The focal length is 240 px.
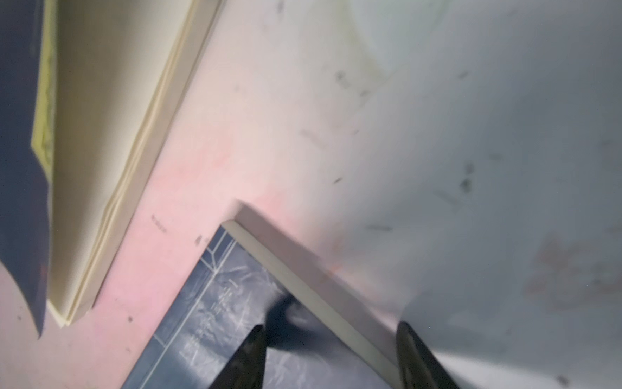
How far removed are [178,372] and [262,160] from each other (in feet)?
0.365

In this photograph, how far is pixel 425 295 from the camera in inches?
3.46

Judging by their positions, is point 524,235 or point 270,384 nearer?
point 524,235

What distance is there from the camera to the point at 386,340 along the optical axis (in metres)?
0.096

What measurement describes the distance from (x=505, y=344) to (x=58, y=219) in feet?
0.638

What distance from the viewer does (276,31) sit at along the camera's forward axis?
8.3 centimetres

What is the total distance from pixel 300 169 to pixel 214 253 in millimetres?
50

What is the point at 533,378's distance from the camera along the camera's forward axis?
0.081 m

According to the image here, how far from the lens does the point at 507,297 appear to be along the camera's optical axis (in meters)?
0.080

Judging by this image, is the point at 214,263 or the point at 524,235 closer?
the point at 524,235

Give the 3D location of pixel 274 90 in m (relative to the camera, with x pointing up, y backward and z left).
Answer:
(0.035, -0.087, 0.013)

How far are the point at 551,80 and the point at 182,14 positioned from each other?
0.121 m

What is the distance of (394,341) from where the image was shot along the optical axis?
0.311 ft

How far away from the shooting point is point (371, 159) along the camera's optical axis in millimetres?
86

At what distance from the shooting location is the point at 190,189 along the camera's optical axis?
0.103 meters

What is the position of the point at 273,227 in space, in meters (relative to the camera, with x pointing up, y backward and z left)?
(-0.013, -0.099, 0.015)

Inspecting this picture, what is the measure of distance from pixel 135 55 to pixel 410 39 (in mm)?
99

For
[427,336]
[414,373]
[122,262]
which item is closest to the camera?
[414,373]

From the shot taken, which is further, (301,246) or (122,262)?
(122,262)

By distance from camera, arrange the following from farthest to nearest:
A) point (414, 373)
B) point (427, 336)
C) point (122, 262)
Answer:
point (122, 262) > point (427, 336) > point (414, 373)

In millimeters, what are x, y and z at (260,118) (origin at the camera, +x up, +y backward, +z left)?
(27, -90, 19)

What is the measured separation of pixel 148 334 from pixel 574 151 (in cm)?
19.8

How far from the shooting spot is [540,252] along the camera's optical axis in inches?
2.94
